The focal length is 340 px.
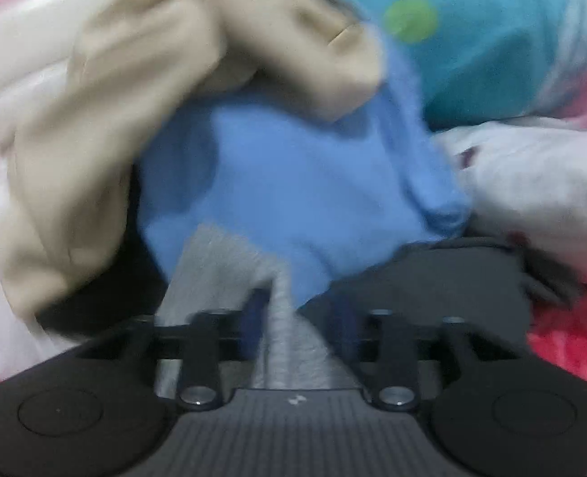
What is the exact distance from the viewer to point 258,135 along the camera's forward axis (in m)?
0.213

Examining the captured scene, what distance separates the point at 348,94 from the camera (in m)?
0.203

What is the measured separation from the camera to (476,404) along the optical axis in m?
0.054

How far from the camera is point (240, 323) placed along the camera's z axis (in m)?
0.091

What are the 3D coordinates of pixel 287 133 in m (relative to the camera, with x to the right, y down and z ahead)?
(-0.004, -0.070, 0.217)

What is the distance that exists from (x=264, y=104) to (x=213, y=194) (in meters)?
0.071

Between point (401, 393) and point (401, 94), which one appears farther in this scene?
point (401, 94)

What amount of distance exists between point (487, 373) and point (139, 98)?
193mm

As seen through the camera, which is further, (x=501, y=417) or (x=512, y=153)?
(x=512, y=153)

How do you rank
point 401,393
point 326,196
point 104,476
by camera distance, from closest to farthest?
point 104,476
point 401,393
point 326,196

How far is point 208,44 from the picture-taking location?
16.3cm

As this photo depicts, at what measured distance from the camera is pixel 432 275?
206 mm

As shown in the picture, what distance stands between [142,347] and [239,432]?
0.036 metres

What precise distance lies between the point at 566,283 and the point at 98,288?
0.344 metres

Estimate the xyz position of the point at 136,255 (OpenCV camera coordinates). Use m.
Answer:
(-0.101, 0.011, 0.201)

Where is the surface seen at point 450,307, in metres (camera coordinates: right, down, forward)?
(0.094, 0.042, 0.185)

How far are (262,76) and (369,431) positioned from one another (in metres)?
0.214

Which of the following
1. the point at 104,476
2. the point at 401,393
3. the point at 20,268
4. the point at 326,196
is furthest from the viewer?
the point at 326,196

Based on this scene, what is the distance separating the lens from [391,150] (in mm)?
253

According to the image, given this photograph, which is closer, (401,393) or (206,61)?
(401,393)

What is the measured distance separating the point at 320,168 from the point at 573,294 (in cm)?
22.3

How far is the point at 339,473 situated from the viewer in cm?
4.3

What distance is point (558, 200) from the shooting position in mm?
187
